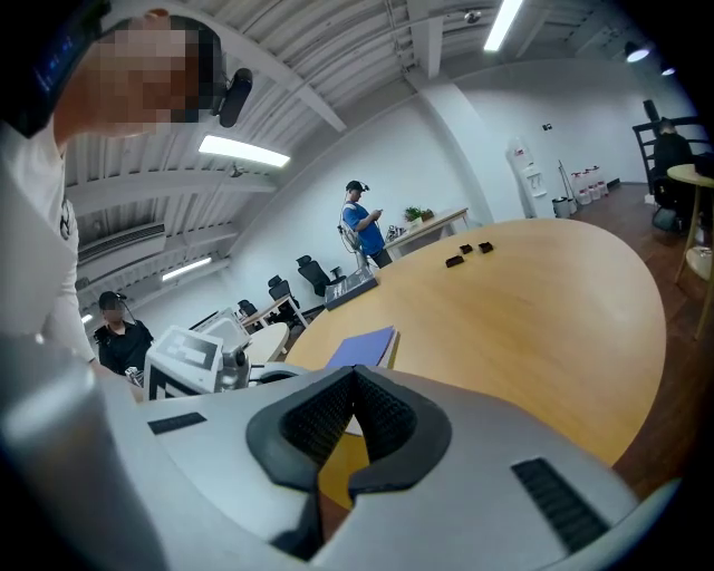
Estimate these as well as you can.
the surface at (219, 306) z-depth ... 13.5 feet
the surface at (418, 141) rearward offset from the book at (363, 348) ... 5.5 feet
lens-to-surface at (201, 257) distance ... 12.6 feet
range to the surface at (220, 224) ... 10.8 feet
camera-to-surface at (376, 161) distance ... 7.6 feet
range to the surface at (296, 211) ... 10.0 feet
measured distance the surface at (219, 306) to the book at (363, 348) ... 17.9 feet
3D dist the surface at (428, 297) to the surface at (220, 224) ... 15.3 feet
